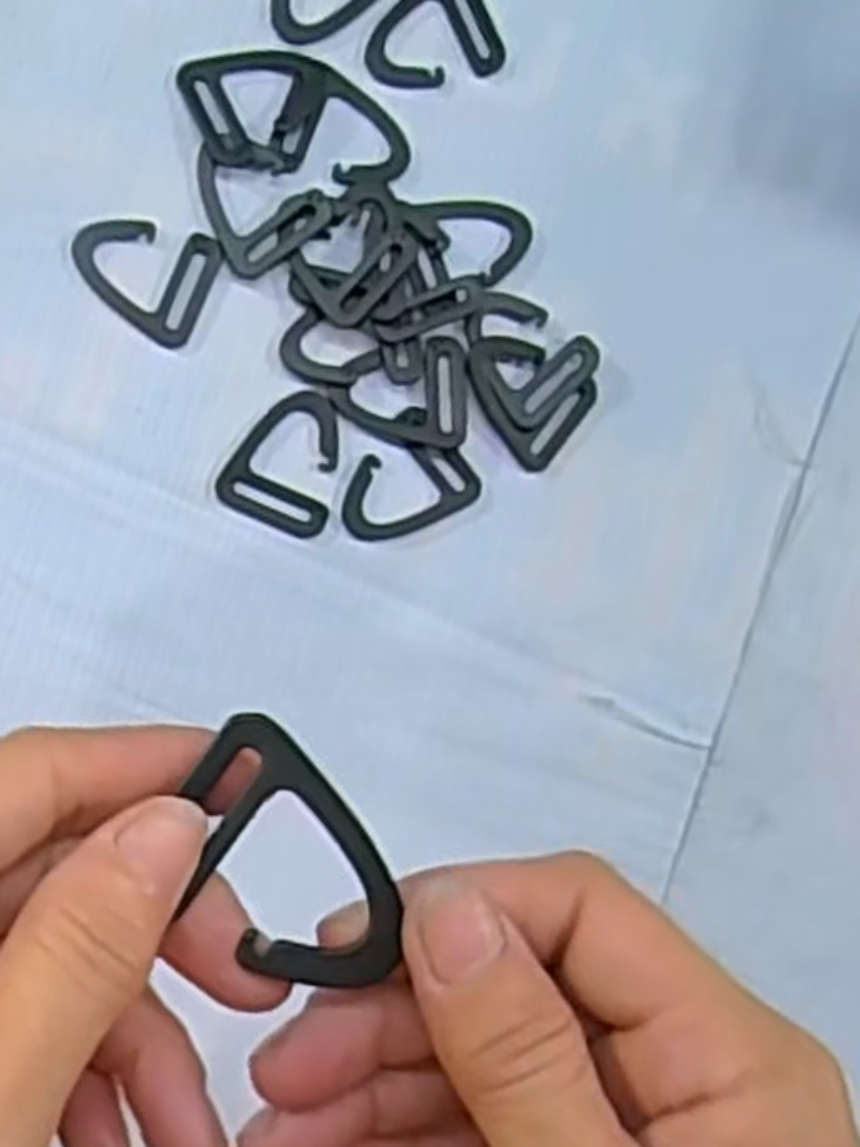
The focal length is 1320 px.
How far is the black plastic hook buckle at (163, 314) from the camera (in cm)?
40.9
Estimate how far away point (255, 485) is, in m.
0.41
